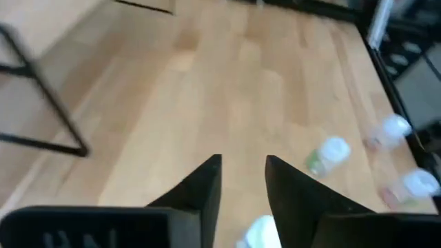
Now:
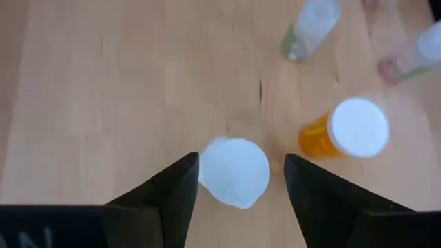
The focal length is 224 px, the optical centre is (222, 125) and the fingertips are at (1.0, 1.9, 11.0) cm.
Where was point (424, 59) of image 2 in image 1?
[411, 193]
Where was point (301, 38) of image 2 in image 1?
[321, 159]
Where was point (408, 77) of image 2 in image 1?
[403, 205]
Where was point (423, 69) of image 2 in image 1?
[413, 203]
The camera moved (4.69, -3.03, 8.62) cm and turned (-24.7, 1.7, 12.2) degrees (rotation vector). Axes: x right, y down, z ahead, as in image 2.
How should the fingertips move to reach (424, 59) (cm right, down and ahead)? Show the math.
Same point in image 1: (411, 193)
Lens distortion: small
Corrected for the turn = (411, 193) rotated by (24.7, -1.7, -12.2) degrees = (400, 55)
Shift in x = 400 − 424 = -24 px
Pixels from centre = 400 − 222 = 178 px
Depth = (focal length × move right − pixels from centre × move ahead) ÷ shift = (224 × 4.69 − 178 × 8.62) ÷ (-24) = (1050.56 − 1534.36) ÷ (-24) = -483.8 ÷ (-24) = 20.2 cm
Right of the camera ≈ 18.5 cm
Down from the camera ≈ -6.1 cm
Offset = (right, down, depth) − fingertips = (18.5, -6.1, 20.2) − (1.0, 1.9, 11.0) = (17.5, -8.0, 9.2) cm
Between the fingers? no
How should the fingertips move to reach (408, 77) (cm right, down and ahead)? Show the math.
Same point in image 1: (403, 205)
Lens distortion: small
Corrected for the turn = (403, 205) rotated by (24.7, -1.7, -12.2) degrees = (391, 68)
Shift in x = 391 − 408 = -17 px
Pixels from centre = 391 − 222 = 169 px
Depth = (focal length × move right − pixels from centre × move ahead) ÷ shift = (224 × 4.69 − 169 × 8.62) ÷ (-17) = (1050.56 − 1456.78) ÷ (-17) = -406.22 ÷ (-17) = 23.9 cm
Right of the camera ≈ 20.1 cm
Down from the camera ≈ -5.3 cm
Offset = (right, down, depth) − fingertips = (20.1, -5.3, 23.9) − (1.0, 1.9, 11.0) = (19.1, -7.2, 12.9) cm
Between the fingers? no
